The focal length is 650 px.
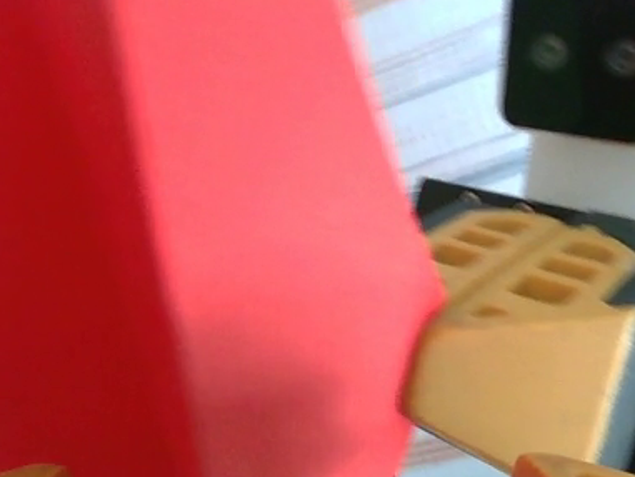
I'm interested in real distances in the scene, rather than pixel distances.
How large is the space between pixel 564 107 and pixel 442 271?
7.1cm

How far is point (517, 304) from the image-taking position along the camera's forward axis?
0.364 feet

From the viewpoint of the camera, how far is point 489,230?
5.65 inches

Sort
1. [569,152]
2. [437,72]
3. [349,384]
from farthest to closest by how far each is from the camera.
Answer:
1. [437,72]
2. [569,152]
3. [349,384]

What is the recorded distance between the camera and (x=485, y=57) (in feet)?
2.25

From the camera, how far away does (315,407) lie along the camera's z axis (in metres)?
0.10

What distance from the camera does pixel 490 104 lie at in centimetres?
69.3

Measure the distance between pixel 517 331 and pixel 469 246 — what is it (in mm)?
32

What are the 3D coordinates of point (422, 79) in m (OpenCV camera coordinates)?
(0.111, -0.170, 0.702)

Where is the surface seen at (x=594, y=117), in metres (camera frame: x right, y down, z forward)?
(0.068, -0.030, 0.164)

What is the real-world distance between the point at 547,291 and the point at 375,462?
4.4 cm

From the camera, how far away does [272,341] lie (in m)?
0.09

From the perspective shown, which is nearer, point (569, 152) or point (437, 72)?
point (569, 152)

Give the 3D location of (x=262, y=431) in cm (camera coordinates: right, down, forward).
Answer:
(-0.8, 2.7, 9.0)

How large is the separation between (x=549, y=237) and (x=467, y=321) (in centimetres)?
4.8

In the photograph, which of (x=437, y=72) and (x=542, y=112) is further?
(x=437, y=72)

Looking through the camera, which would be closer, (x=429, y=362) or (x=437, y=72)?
(x=429, y=362)

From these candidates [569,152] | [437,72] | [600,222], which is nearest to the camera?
[600,222]

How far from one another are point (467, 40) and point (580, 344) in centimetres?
63.3

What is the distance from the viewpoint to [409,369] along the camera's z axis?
105mm

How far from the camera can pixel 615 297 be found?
0.11 meters

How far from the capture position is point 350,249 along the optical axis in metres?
0.09
